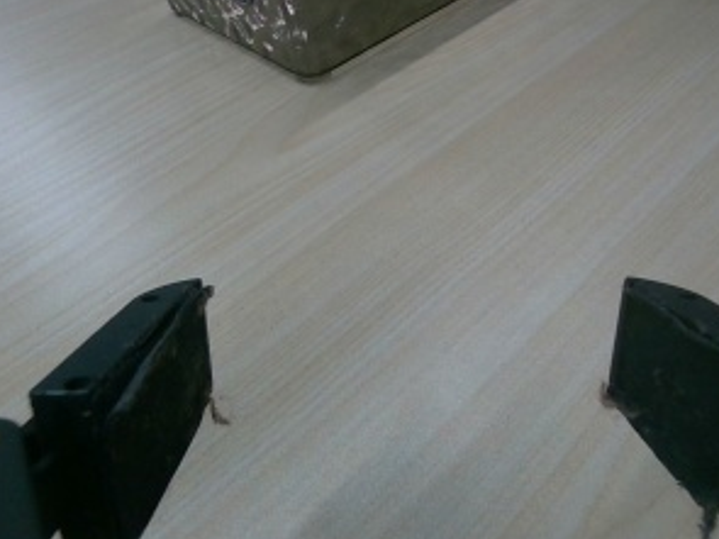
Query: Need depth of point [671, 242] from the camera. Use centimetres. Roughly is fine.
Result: 17 centimetres
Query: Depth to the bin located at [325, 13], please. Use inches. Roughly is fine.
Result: 10 inches
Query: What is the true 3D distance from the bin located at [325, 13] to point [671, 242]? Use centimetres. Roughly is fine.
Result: 18 centimetres
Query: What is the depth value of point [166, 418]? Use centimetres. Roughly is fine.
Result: 8 centimetres
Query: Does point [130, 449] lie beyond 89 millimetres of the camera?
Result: No
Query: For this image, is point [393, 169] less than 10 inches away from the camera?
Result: Yes
